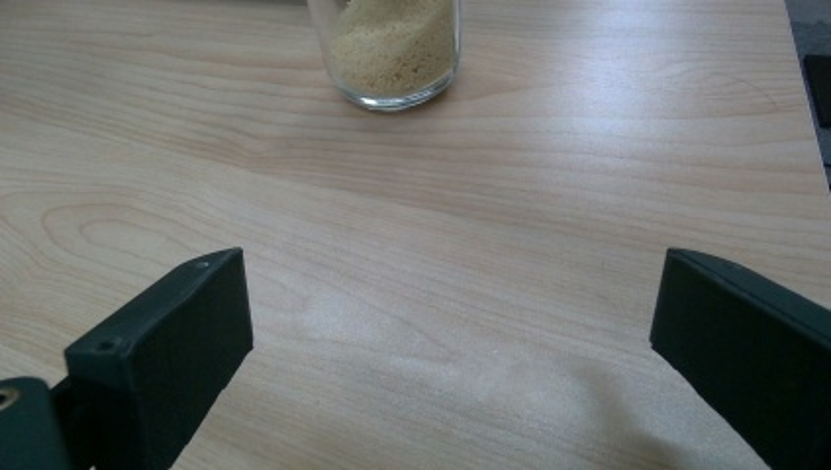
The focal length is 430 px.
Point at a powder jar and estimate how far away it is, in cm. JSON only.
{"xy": [389, 38], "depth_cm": 15.8}
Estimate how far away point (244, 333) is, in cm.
8.8
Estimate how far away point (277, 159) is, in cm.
17.8
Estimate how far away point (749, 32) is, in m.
0.197
